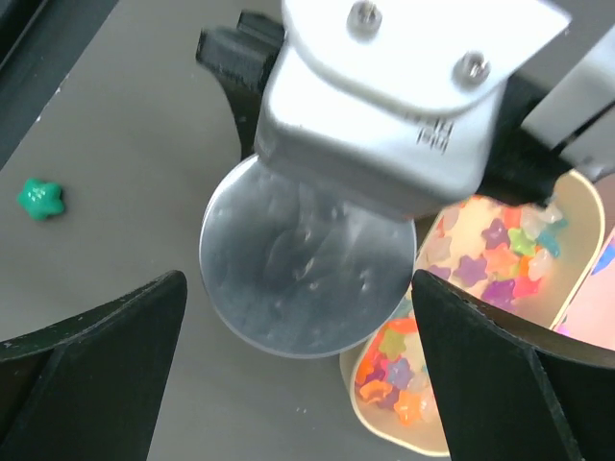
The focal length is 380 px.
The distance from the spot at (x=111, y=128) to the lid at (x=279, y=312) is 15.8 cm.
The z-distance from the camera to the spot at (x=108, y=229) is 22.7 cm.
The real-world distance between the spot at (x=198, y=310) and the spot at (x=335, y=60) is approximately 20.9 cm.
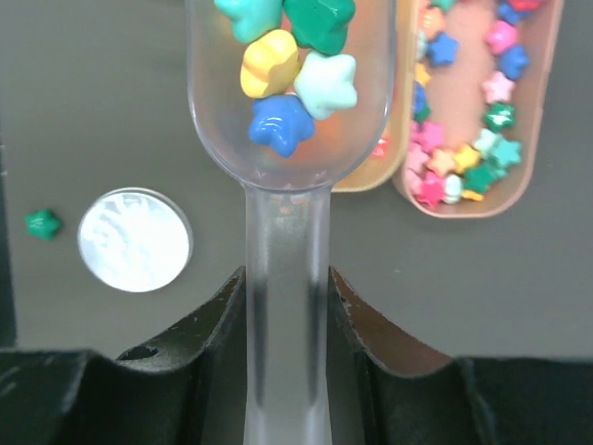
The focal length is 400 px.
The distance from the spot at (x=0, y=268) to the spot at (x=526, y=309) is 47.8 cm.
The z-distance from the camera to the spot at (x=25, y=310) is 33.8 cm.
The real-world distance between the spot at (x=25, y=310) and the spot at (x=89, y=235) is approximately 9.6 cm.
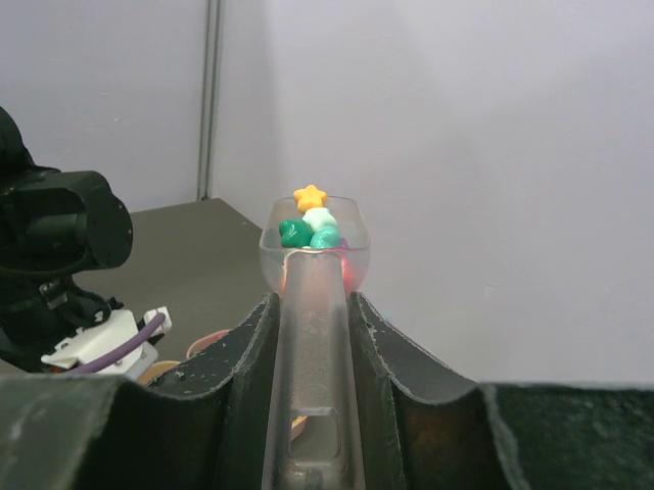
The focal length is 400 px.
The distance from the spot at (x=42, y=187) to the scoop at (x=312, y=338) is 23.4 cm.
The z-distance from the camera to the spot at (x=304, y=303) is 14.6 cm.
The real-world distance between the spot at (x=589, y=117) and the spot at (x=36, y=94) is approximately 91.7 cm.
